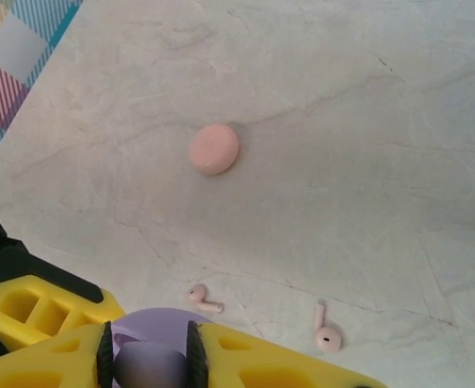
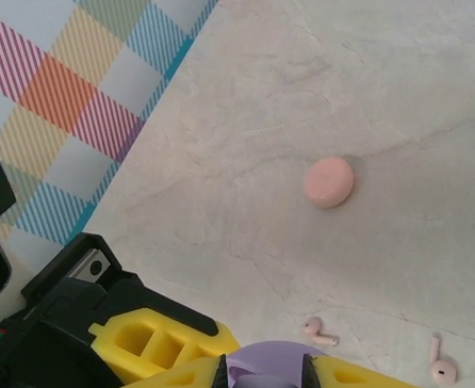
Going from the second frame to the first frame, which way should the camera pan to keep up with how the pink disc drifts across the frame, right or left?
Left

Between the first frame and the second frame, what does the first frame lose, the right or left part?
Left

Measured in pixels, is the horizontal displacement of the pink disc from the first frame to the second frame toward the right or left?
Right

